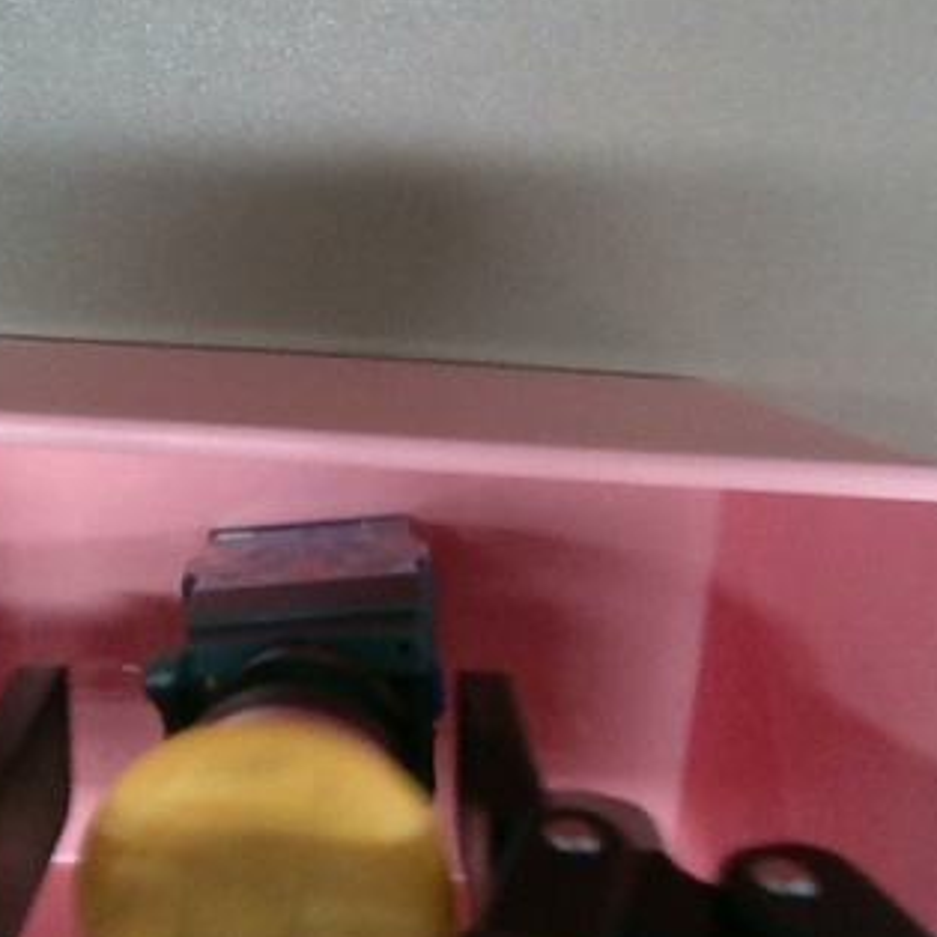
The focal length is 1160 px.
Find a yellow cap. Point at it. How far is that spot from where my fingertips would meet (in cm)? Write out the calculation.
Where the fingertips would meet: pixel (268, 735), depth: about 16.4 cm
Yellow cap: pixel (267, 869), depth: about 11.1 cm
Forward = object depth - fingertip depth = 11.1 - 16.4 = -5.3 cm
Right of the fingertips: about 0.3 cm
Down from the fingertips: about -0.6 cm
Straight-line distance = sqrt(forward^2 + right^2 + down^2) = sqrt((-5.3)^2 + 0.3^2 + (-0.6)^2) = 5.3 cm
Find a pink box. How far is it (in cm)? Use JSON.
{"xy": [759, 622], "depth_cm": 17.9}
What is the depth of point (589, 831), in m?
0.115
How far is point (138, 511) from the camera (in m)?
0.190
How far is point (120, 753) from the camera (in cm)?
19.8
